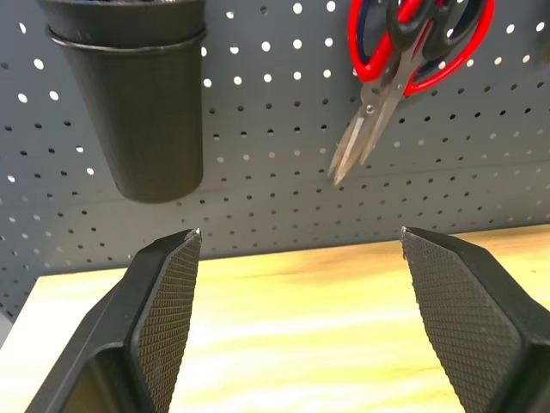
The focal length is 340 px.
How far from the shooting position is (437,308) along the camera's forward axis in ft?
0.276

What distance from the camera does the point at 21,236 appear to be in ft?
1.203

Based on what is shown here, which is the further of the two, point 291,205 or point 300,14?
point 291,205

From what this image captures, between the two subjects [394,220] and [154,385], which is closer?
[154,385]

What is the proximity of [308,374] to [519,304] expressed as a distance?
0.873 feet

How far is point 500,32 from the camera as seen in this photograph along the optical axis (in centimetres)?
25.5

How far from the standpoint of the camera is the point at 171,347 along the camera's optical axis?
0.075 m

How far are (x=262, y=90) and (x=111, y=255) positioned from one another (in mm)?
267

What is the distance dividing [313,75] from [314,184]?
120 mm

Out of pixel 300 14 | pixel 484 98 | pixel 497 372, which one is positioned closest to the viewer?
pixel 497 372

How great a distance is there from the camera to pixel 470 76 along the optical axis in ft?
0.913

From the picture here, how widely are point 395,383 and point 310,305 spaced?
10.2 centimetres

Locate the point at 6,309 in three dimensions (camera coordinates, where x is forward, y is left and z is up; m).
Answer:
(0.462, 0.373, -0.140)

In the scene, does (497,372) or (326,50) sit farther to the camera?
(326,50)

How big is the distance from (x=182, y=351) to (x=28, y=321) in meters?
0.371

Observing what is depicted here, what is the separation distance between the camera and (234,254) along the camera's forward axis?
412 mm

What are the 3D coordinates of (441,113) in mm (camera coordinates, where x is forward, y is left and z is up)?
(302, -148, 85)

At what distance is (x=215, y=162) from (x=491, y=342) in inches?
11.00

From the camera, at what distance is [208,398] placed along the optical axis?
0.934 feet

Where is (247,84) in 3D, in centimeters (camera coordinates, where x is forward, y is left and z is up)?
(26.5, 2.2, 9.7)

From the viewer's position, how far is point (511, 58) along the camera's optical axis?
27.2 centimetres

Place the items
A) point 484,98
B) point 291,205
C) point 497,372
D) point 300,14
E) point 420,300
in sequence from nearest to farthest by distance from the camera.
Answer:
point 497,372 → point 420,300 → point 300,14 → point 484,98 → point 291,205

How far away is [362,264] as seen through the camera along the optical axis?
0.367 metres
